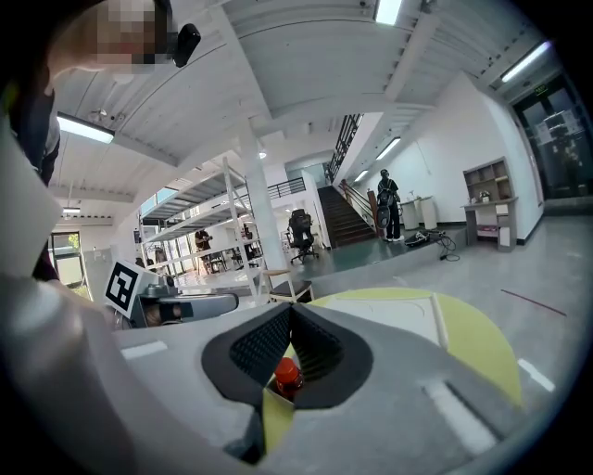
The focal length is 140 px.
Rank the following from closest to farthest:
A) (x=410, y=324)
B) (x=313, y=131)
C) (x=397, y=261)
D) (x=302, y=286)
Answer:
(x=410, y=324) → (x=302, y=286) → (x=397, y=261) → (x=313, y=131)

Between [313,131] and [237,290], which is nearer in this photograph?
[237,290]

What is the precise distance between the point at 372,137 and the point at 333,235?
2.602 meters

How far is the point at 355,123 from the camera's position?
125.29 inches

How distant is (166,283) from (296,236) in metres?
2.842

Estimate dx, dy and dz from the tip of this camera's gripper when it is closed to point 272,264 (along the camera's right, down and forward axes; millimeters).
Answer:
(-281, 351, 1750)

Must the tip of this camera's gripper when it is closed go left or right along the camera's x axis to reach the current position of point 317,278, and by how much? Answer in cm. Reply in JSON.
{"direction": "right", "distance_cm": 33.2}

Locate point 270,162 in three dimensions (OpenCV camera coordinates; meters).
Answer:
(-1.303, -3.903, 7.060)

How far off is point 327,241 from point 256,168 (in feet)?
8.436

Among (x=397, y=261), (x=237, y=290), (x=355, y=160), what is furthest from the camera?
(x=355, y=160)

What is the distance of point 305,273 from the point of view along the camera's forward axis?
2231mm

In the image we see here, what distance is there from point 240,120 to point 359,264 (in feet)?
9.452

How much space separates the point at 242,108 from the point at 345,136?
3.912 metres

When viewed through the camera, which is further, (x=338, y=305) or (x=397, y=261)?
(x=397, y=261)

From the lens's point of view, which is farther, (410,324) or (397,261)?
(397,261)

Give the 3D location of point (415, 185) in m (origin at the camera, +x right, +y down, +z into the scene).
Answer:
(3.184, -1.308, 2.895)

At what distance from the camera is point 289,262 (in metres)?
3.261

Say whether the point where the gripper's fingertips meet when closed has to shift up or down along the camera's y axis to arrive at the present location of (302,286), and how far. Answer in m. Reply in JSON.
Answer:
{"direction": "down", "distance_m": 0.491}

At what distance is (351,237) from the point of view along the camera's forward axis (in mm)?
3730

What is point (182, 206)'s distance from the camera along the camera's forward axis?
1.955 metres

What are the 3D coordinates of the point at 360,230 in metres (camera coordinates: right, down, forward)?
(1.930, -0.127, 3.837)

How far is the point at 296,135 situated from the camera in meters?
6.735

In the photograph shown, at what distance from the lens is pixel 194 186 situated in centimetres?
146.8

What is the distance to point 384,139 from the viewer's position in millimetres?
3031

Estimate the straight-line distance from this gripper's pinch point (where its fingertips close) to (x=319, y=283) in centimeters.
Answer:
194.2

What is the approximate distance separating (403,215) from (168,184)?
5.746 metres

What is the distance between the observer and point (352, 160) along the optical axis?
3.875 metres
